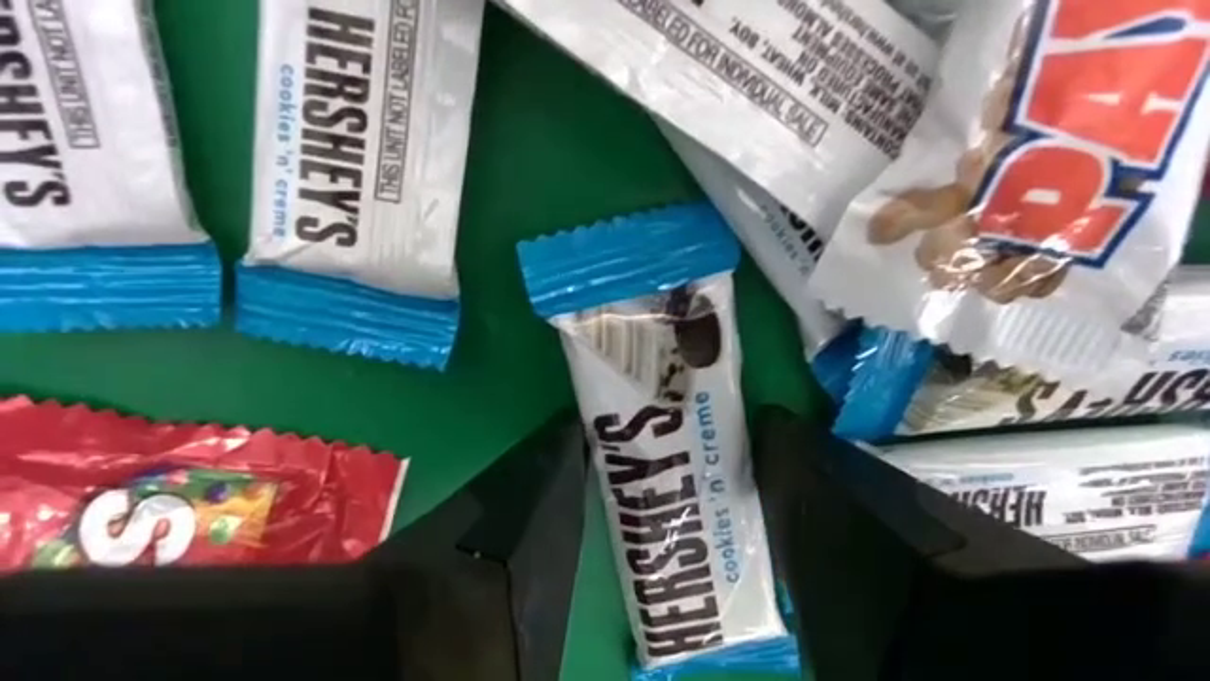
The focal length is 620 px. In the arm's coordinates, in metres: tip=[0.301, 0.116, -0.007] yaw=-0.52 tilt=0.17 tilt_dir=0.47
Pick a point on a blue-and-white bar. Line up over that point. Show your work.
Blue-and-white bar: pixel (662, 473)
Where the gripper would land: (661, 445)
Offset right in the image ≈ -0.001 m
Offset up in the image ≈ -0.002 m
Image right, in the arm's axes = (cos(yaw), sin(yaw)) = (cos(-0.52), sin(-0.52)) = (0.868, -0.497)
Image up, in the arm's axes = (-sin(yaw), cos(yaw)) = (0.497, 0.868)
Move = offset right · image right + offset up · image up = -0.001 · (0.868, -0.497) + (-0.002) · (0.497, 0.868) = (-0.002, -0.001) m
Goal = tip + move = (0.301, 0.116) + (-0.002, -0.001) = (0.299, 0.115) m
Length of the move = √((-0.002)² + (-0.001)²) = 0.002 m
Lined up before moving (within 0.02 m)? 0.002 < 0.02, so yes
